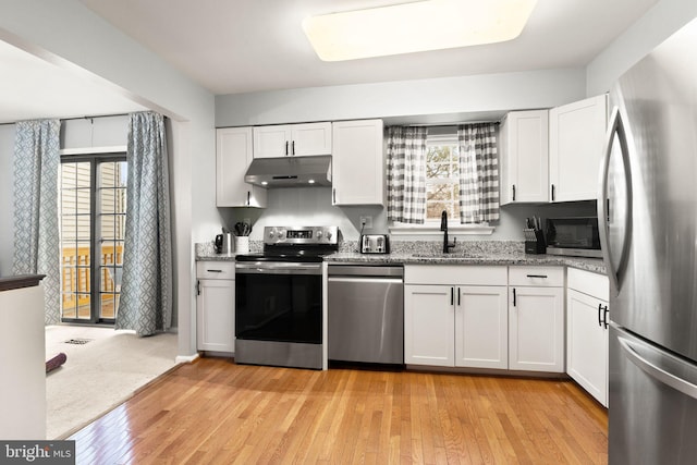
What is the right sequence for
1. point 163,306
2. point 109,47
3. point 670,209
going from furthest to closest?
1. point 163,306
2. point 109,47
3. point 670,209

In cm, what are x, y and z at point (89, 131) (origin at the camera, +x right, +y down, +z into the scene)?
(-311, -122, 420)

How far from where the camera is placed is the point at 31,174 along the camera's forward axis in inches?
165

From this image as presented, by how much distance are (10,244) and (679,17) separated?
263 inches

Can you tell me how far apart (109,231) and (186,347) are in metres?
2.14

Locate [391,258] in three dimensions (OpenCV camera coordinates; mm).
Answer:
(349, 212, 2834)

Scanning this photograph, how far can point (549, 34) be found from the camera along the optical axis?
241 centimetres

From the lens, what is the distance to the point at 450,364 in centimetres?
277

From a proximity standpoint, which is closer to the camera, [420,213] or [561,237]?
[561,237]

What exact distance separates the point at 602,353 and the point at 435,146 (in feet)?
7.29

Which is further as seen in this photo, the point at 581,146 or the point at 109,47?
the point at 581,146

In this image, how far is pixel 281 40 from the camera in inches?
98.4

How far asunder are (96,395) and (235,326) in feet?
3.45

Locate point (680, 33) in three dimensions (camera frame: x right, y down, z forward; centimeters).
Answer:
(87, -52, 92)

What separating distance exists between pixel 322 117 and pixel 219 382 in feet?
7.99

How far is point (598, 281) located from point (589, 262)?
0.16 m

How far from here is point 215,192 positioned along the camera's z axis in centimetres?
350

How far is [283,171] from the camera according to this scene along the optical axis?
10.6 ft

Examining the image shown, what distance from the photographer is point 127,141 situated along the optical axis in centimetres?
393

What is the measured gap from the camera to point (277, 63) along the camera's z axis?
2.84 meters

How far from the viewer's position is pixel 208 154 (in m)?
3.39

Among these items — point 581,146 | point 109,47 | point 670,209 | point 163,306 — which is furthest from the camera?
point 163,306

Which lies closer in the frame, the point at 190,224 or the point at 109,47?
the point at 109,47
